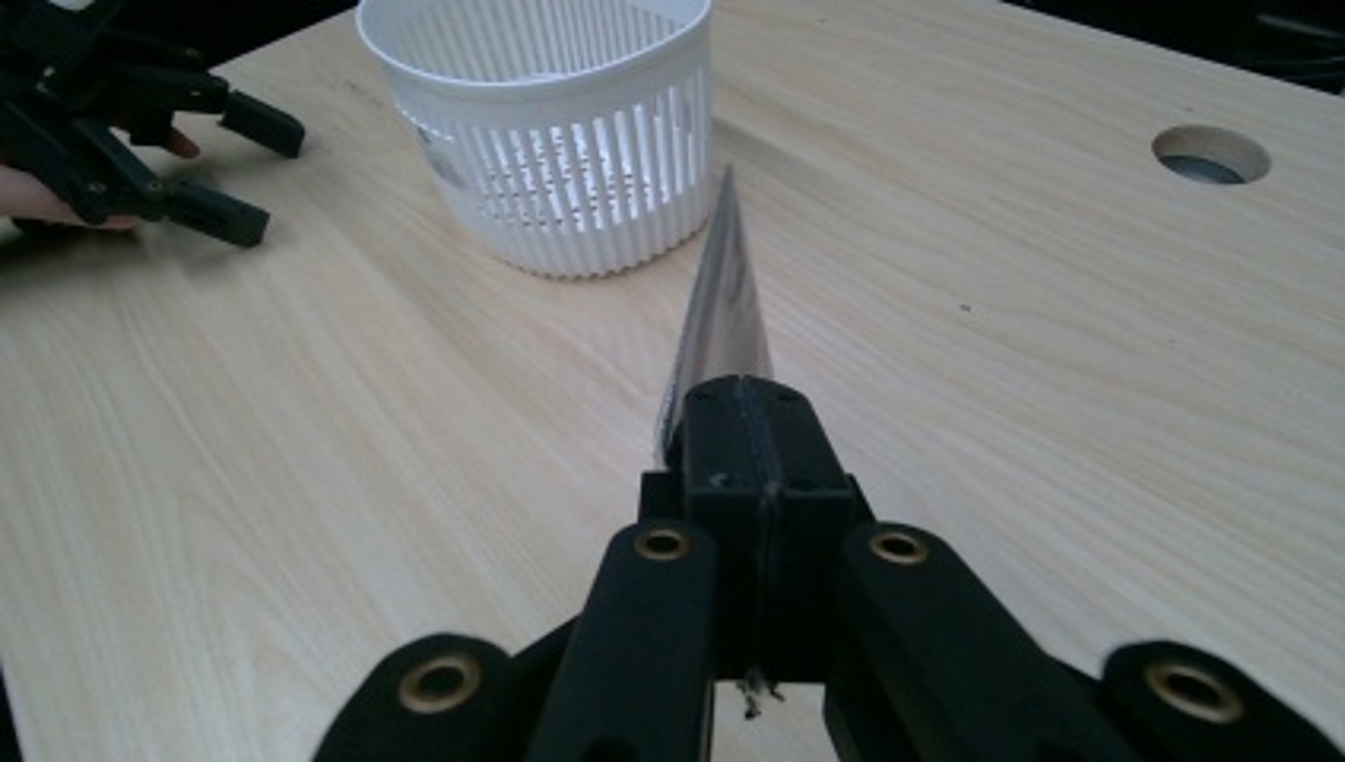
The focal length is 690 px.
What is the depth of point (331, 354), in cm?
31.1
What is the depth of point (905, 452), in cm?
25.2
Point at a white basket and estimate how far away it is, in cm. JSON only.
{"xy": [547, 87], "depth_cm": 24.1}
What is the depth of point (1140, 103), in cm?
36.9
